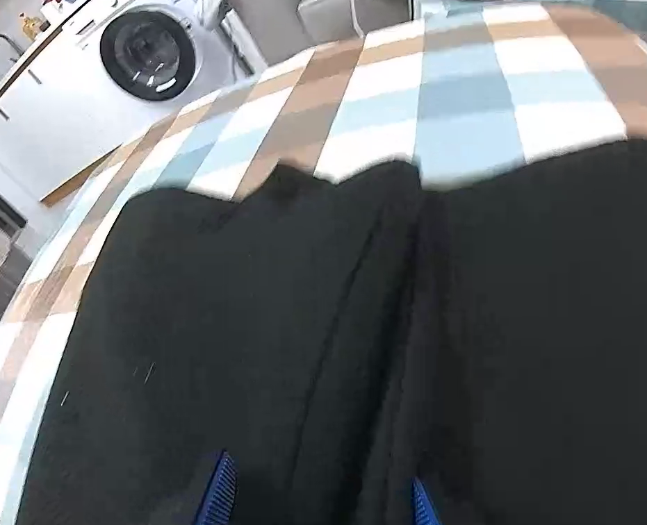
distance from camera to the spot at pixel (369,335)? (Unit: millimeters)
136
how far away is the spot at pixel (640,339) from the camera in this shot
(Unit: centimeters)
11.0
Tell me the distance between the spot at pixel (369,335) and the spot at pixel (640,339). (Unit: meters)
0.092
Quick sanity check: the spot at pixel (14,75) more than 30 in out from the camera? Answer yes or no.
yes
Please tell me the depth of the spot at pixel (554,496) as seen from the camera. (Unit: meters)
0.092
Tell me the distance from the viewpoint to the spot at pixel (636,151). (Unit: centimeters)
15.8
